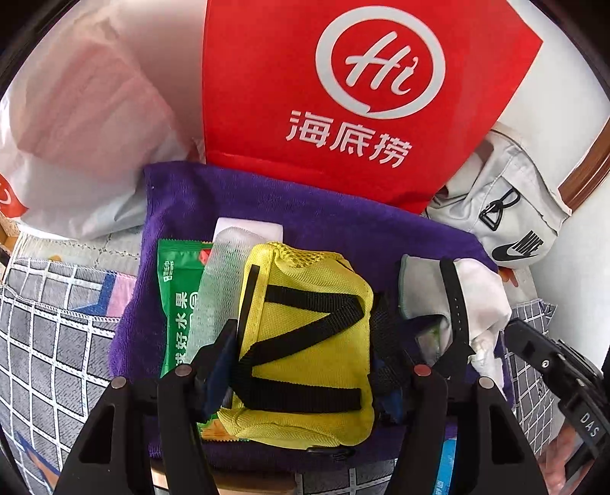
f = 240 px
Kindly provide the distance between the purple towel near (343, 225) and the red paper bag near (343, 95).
4.6 inches
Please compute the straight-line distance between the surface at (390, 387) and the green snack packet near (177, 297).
4.8 inches
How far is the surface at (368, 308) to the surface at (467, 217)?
8.6 inches
